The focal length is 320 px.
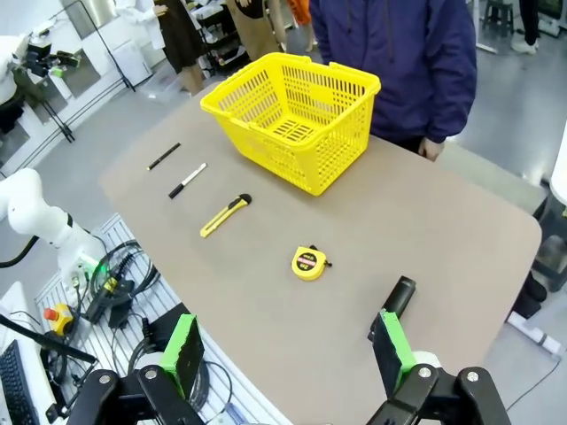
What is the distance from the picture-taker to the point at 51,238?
77.9cm

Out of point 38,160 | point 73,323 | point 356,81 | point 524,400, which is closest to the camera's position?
point 356,81

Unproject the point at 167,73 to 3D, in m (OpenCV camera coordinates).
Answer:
(-1.352, -1.718, 3.333)

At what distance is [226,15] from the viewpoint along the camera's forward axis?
2.665 metres

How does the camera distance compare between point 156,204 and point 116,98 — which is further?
point 116,98

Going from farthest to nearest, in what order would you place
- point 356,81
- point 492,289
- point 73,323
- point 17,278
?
point 17,278 > point 73,323 > point 356,81 > point 492,289

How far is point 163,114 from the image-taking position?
9.484 ft

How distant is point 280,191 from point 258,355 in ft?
1.215

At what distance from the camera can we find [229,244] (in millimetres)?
689

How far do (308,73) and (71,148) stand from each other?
356.1 centimetres

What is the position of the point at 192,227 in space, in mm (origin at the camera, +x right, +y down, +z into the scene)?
(-216, 19, 747)

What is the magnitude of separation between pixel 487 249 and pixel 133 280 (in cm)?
92.3

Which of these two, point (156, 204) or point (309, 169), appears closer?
point (309, 169)

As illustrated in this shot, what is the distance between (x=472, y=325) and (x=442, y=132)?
1.952 ft

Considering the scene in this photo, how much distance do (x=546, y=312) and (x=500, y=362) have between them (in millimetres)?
349

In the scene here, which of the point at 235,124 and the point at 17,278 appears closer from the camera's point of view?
the point at 235,124

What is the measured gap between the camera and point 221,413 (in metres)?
0.607

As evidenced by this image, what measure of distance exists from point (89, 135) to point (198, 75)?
173.0 centimetres

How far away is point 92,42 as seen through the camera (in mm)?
3050

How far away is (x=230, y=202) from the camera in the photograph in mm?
762

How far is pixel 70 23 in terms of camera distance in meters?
2.707

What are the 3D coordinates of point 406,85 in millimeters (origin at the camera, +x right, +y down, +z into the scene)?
(327, -359, 767)

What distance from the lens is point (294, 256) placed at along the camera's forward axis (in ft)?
1.993
